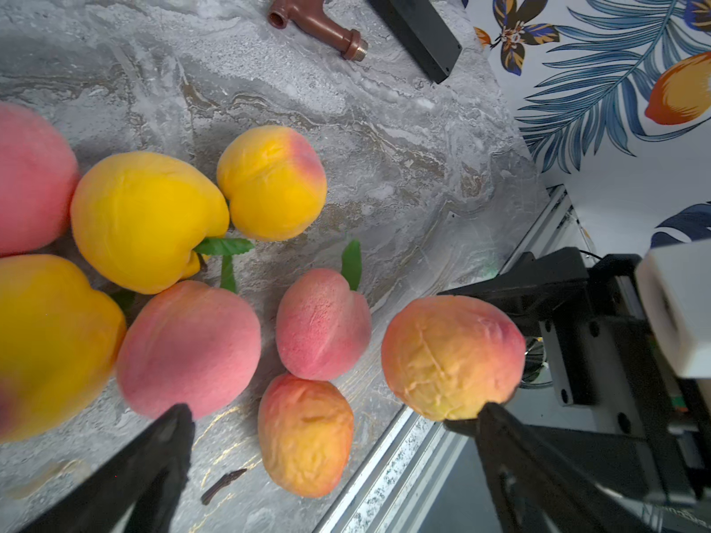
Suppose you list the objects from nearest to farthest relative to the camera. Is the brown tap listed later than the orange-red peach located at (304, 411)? yes
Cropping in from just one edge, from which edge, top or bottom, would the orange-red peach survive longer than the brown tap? top
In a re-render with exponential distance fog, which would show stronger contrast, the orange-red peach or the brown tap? the orange-red peach
